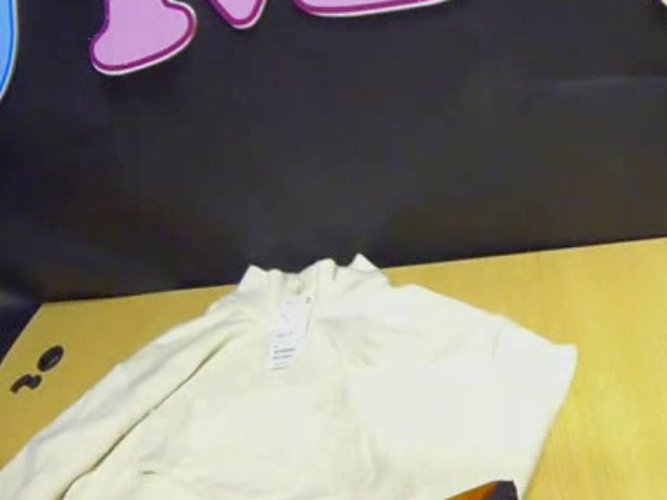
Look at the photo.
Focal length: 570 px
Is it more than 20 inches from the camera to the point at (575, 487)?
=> No
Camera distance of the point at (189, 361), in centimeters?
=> 64.2 centimeters
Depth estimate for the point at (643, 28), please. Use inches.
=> 15.8 inches
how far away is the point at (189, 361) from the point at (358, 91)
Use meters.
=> 0.386 meters
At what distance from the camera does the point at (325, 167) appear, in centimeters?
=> 59.6 centimeters
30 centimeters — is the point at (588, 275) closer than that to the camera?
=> No
